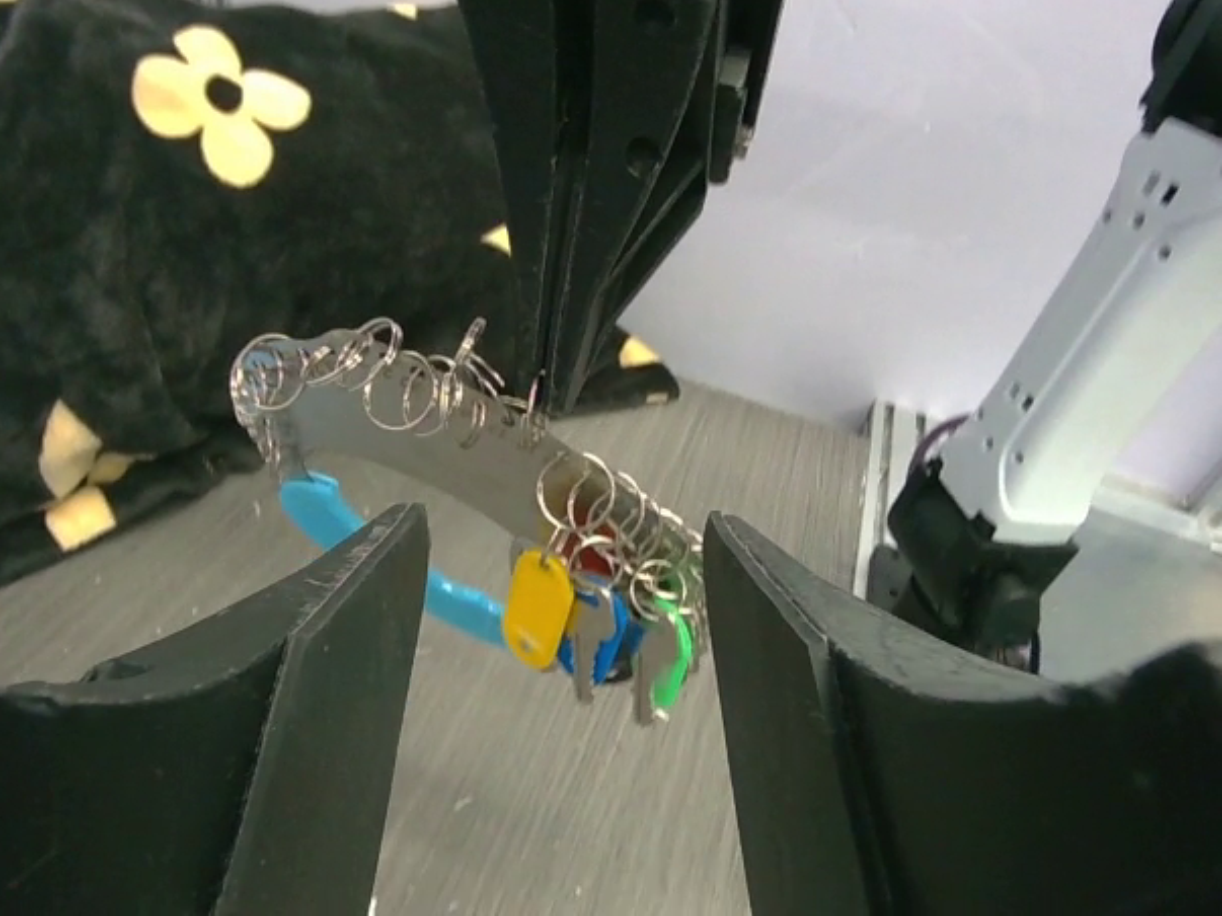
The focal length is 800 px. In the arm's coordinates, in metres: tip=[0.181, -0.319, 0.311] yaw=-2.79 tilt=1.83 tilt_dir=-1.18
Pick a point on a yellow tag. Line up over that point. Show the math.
Yellow tag: at (540, 602)
Going straight down, the gripper lands: below the picture
Error right in the picture ≈ 0.002 m
Error up in the picture ≈ 0.051 m
Picture right, in the arm's axes = (cos(yaw), sin(yaw)) = (cos(-2.79), sin(-2.79)) = (-0.939, -0.344)
Picture up, in the arm's axes = (-sin(yaw), cos(yaw)) = (0.344, -0.939)
Move = error right × picture right + error up × picture up = 0.002 × (-0.939, -0.344) + 0.051 × (0.344, -0.939) = (0.016, -0.049) m
Goal = tip + move = (0.181, -0.319) + (0.016, -0.049) = (0.197, -0.368) m
Length of the move = √(0.016² + (-0.049)²) = 0.052 m
Lined up already (within 0.02 m)? 0.052 ≥ 0.02, so no
